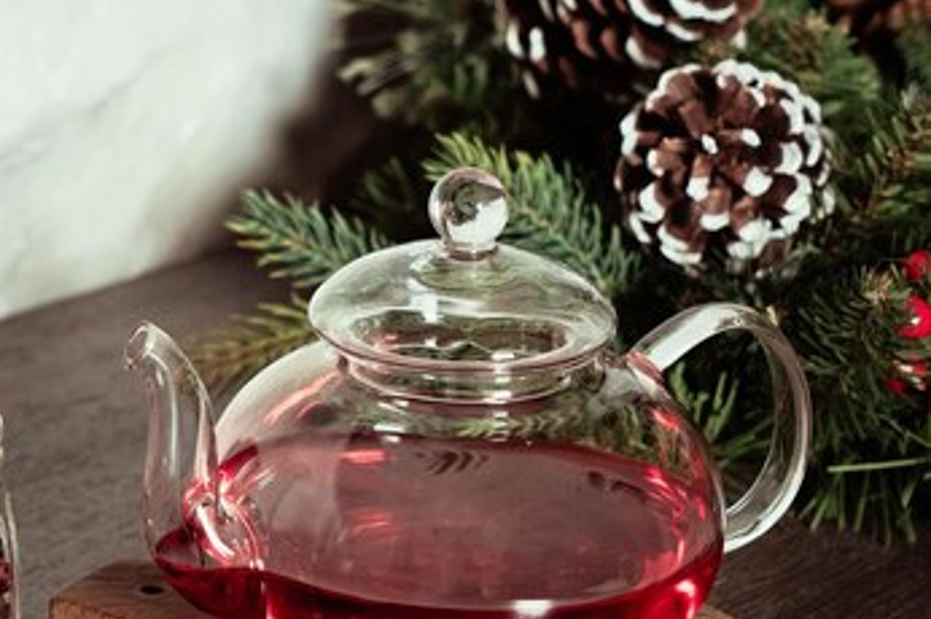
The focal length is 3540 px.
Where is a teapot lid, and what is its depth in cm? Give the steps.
Pixel: (461, 297)
Edge pixels: (316, 294), (606, 300)
Span in the image = √((606 - 316)² + (300 - 294)²) = 290 px
Real span ≈ 7.6 cm
Distance = focal length × real span / span in the image = 3540 × 7.6 / 290 = 92.8 cm
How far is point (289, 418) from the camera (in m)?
0.940
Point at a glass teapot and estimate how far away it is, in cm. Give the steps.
Pixel: (456, 477)
Edge pixels: (149, 488), (805, 456)
Span in the image = √((805 - 149)² + (488 - 456)²) = 657 px
Real span ≈ 17.2 cm
Distance = focal length × real span / span in the image = 3540 × 17.2 / 657 = 92.7 cm
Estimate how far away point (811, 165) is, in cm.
113.5
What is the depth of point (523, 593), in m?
0.899
